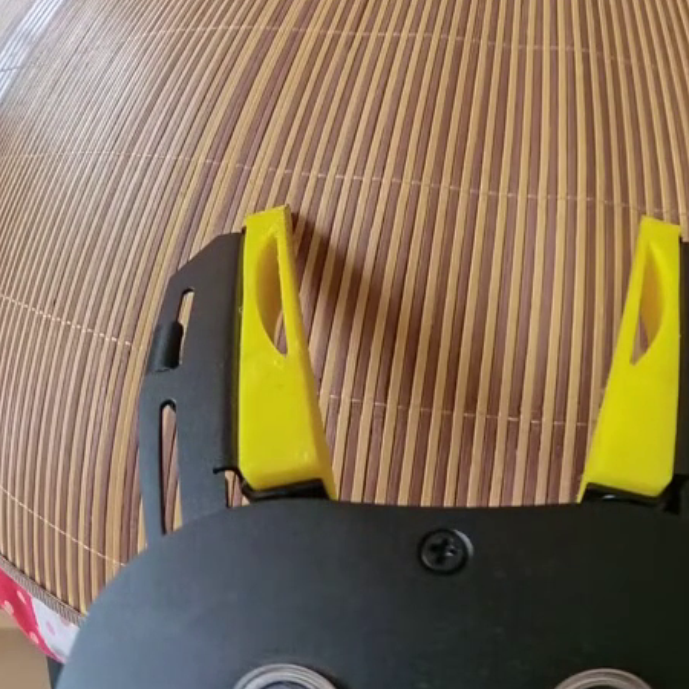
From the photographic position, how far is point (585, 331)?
0.16 meters

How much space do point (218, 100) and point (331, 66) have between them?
0.238ft

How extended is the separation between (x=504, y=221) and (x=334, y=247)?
0.255 feet

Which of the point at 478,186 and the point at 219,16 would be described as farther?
the point at 219,16

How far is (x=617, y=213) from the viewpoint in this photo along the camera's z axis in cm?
15.9

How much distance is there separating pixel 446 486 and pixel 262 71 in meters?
0.24

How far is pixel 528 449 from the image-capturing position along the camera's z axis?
0.16m

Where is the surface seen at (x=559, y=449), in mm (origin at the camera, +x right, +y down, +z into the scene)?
(81, 46, 158)

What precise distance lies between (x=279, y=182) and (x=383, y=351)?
0.10 metres

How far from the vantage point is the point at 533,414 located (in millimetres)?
162

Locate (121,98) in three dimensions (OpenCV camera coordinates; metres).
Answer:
(-0.167, -0.153, 0.255)

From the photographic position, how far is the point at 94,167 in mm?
251

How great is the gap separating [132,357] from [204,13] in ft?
0.79

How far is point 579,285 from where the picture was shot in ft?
0.53

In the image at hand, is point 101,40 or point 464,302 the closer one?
point 464,302

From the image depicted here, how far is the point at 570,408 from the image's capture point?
159mm

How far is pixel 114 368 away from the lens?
0.23 meters

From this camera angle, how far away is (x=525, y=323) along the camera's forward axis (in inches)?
6.58

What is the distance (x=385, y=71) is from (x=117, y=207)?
0.578ft

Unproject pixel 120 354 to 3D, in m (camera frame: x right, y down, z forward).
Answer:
(-0.120, 0.011, 0.224)

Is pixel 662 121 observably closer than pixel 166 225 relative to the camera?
Yes
